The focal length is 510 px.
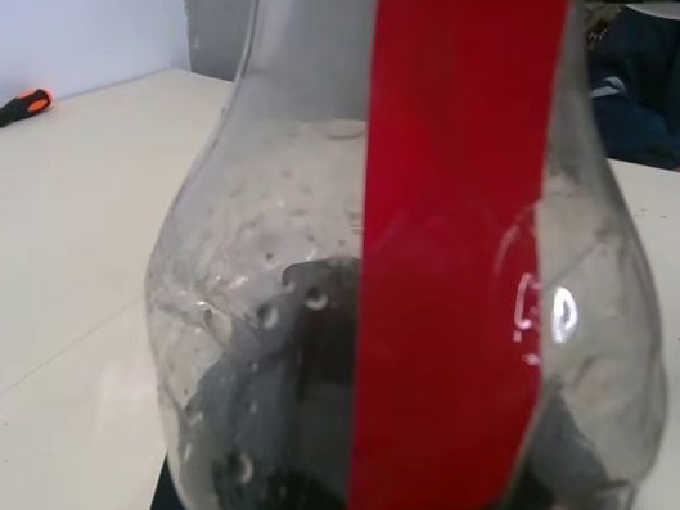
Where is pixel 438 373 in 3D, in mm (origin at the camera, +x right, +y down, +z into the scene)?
(19, 23, 97)

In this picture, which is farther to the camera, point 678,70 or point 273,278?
point 678,70

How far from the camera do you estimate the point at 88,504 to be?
209mm

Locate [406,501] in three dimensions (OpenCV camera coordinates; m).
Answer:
(0.009, 0.032, 0.065)

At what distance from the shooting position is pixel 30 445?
0.755 feet

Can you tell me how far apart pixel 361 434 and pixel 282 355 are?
0.03 metres

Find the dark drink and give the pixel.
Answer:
[287, 468]

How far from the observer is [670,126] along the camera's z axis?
90.5 centimetres

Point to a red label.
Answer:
[455, 234]

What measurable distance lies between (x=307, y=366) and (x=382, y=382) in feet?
0.04

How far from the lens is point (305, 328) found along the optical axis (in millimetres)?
112

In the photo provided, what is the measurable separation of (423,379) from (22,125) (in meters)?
0.65

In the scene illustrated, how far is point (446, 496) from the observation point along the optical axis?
66 mm

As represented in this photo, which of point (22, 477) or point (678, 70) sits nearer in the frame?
point (22, 477)

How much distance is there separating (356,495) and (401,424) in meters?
0.01

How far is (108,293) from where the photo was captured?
1.084 feet

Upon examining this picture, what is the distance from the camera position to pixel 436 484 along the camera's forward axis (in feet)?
0.22

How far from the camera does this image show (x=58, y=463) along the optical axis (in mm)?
224

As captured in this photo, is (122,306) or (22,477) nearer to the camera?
(22,477)
